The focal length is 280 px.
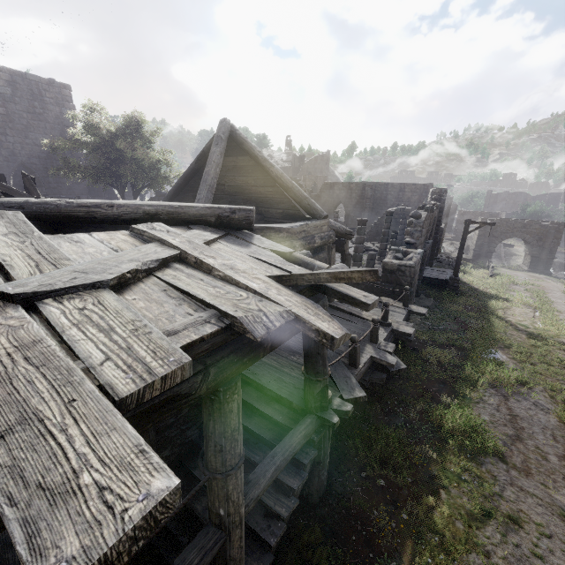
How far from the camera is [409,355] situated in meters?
10.5

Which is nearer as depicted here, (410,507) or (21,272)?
(21,272)

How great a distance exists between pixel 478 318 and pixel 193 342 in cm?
1680

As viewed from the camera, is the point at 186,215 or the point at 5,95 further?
the point at 5,95

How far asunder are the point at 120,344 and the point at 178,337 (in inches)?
14.9

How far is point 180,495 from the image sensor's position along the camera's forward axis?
124 centimetres

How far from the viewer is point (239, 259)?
3.90 metres

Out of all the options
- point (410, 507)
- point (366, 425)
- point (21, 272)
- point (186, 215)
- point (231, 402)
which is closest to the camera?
point (21, 272)

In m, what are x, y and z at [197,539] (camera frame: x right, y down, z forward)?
(-0.95, 2.86, 3.14)

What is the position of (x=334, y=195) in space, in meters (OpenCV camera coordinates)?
(7.85, -13.22, 42.94)

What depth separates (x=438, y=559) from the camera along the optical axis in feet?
15.9

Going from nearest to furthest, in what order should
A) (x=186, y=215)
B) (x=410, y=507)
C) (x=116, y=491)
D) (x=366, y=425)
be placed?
(x=116, y=491), (x=186, y=215), (x=410, y=507), (x=366, y=425)

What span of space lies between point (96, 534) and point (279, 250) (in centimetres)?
394

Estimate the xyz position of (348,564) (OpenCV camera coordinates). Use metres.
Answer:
(1.10, 4.71, 4.71)

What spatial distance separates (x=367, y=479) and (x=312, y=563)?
6.90 feet

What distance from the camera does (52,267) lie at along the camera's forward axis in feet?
8.11

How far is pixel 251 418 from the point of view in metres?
5.61

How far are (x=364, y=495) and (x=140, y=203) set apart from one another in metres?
7.26

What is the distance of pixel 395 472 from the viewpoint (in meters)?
6.39

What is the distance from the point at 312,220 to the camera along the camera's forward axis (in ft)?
29.0

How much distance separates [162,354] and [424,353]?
11.3 meters

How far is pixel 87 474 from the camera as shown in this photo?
3.84 ft
